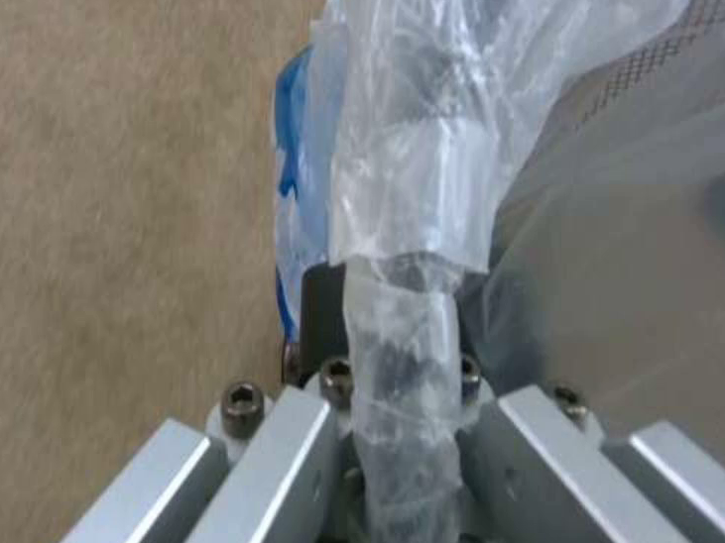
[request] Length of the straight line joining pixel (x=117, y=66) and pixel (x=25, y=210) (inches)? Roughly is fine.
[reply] 5 inches
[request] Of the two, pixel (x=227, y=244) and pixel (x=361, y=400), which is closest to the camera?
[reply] pixel (x=361, y=400)
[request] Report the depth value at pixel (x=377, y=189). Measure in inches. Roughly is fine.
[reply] 4 inches
